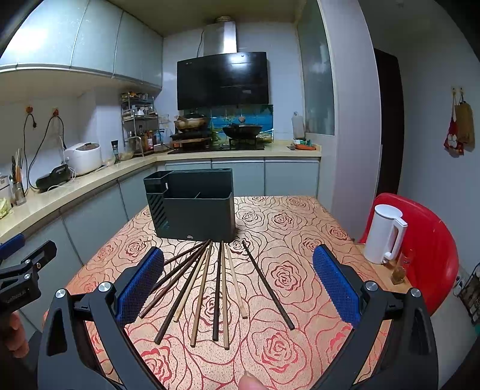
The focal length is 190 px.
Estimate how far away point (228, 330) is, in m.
0.21
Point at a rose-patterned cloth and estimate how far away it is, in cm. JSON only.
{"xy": [282, 230], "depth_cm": 47.1}
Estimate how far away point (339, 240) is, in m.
0.40
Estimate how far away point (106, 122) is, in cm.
110.5
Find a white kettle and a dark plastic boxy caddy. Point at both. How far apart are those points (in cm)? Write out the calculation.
White kettle: at (389, 228), depth ≈ 52.2 cm
Dark plastic boxy caddy: at (190, 205), depth ≈ 40.5 cm
Difference across the image ≈ 68.8 cm
Depth difference = 52.2 - 40.5 = 11.7 cm
Total distance = sqrt(difference across the image^2 + depth difference^2) = sqrt(68.8^2 + 11.7^2) = 69.8 cm
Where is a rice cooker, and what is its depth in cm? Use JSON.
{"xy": [84, 156], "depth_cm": 85.3}
